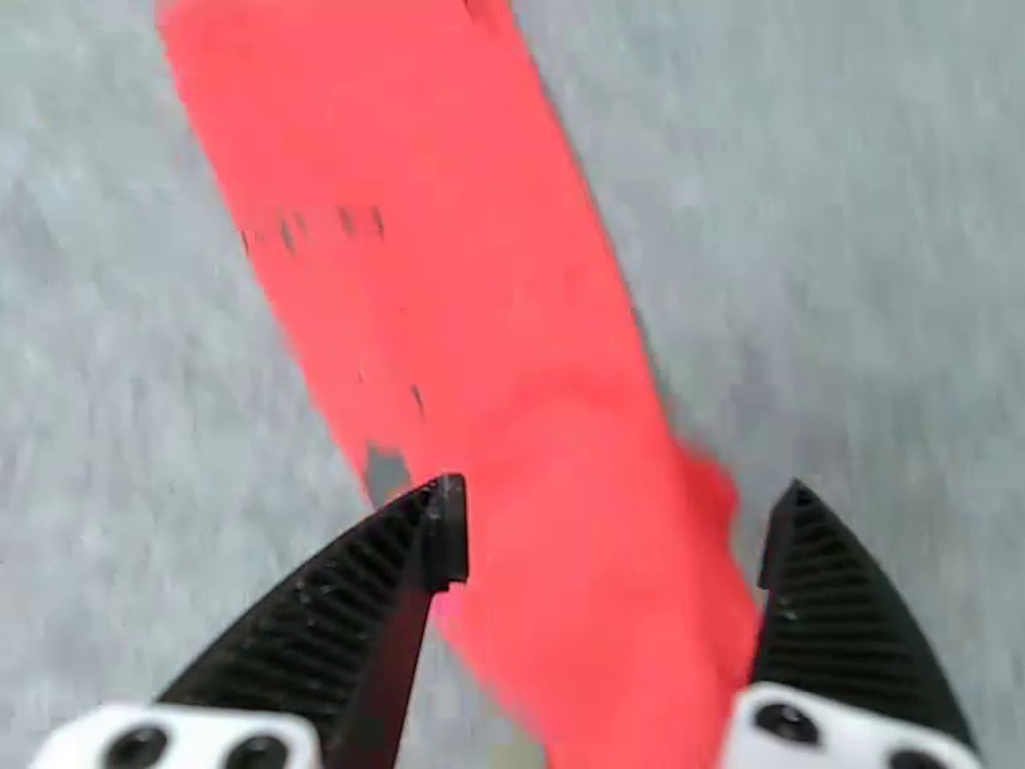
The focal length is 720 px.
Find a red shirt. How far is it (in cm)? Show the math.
Pixel: (433, 289)
Endpoints: (332, 431), (627, 293)
Span in the image = √((627 - 332)² + (431 - 293)²) = 326 px
Actual span ≈ 13.0 cm
Distance = focal length · actual span / span in the image = 720 · 13.0 / 326 = 28.7 cm
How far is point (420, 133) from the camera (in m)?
0.297
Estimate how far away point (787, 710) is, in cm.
7.2
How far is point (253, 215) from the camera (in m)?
0.292
